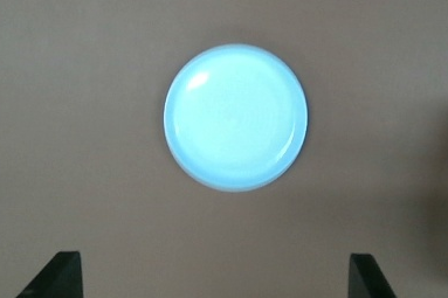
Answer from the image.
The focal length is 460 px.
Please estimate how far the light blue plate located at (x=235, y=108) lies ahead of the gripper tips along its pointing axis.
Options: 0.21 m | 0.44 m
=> 0.44 m
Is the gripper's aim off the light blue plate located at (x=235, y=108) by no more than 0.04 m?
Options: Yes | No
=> Yes
